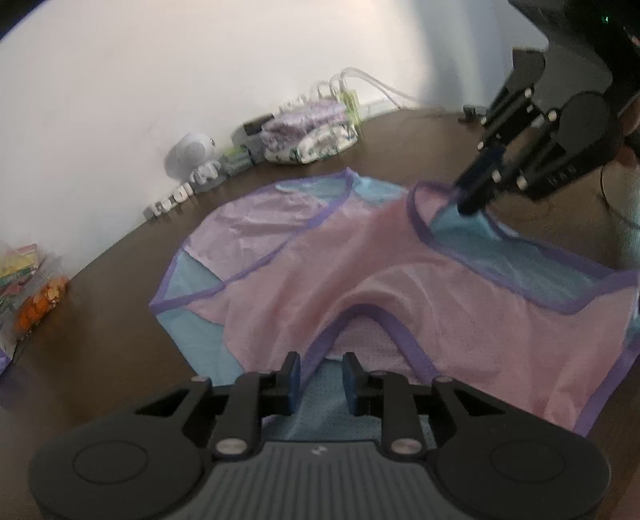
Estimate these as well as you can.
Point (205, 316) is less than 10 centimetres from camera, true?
no
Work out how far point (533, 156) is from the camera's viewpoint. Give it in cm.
Close to 13.7 centimetres.
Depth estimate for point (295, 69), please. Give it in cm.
Point (295, 69) sits about 60.4 centimetres away.
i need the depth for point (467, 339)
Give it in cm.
Close to 16.3 centimetres.
